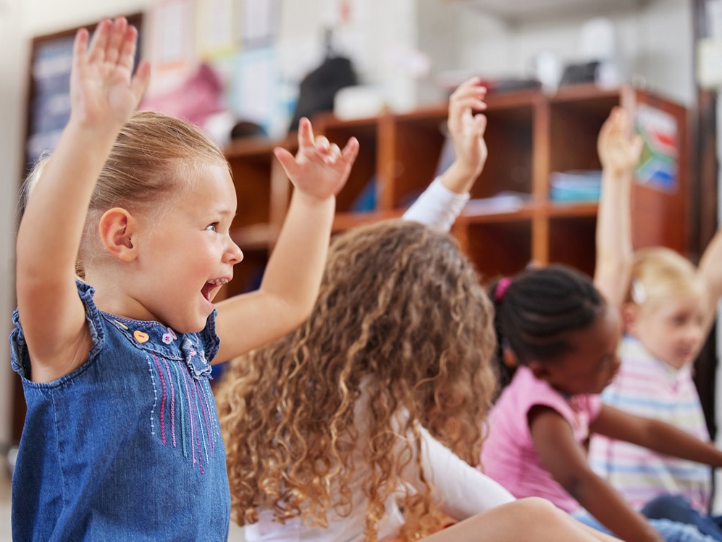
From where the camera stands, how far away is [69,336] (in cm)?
82

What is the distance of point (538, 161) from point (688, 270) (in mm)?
780

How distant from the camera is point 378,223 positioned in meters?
1.49

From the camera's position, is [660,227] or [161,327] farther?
[660,227]

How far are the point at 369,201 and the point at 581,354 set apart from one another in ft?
6.41

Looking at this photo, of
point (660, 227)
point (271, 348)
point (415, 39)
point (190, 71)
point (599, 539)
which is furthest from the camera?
point (190, 71)

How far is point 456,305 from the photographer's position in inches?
54.2

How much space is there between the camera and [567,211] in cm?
298

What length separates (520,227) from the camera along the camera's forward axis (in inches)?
130

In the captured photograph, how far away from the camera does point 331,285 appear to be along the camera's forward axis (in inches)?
55.2

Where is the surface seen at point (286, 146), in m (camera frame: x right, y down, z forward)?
(-0.30, -0.50, 3.70)

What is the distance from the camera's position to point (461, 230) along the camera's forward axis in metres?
3.23

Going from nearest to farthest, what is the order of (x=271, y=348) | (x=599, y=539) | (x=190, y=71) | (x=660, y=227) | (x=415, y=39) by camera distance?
1. (x=599, y=539)
2. (x=271, y=348)
3. (x=660, y=227)
4. (x=415, y=39)
5. (x=190, y=71)

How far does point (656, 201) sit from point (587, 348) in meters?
1.55

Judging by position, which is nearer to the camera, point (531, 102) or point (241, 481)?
point (241, 481)

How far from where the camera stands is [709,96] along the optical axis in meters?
3.14

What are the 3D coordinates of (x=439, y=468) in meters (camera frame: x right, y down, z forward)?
(0.11, 0.28, 1.29)

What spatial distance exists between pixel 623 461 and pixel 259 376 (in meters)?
1.10

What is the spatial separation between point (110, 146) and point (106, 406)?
257mm

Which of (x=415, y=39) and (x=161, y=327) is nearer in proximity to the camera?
(x=161, y=327)

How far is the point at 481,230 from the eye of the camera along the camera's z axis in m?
3.27

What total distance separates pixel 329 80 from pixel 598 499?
2.65 m

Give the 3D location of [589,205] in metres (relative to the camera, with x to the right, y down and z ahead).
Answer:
(0.73, -0.21, 2.94)
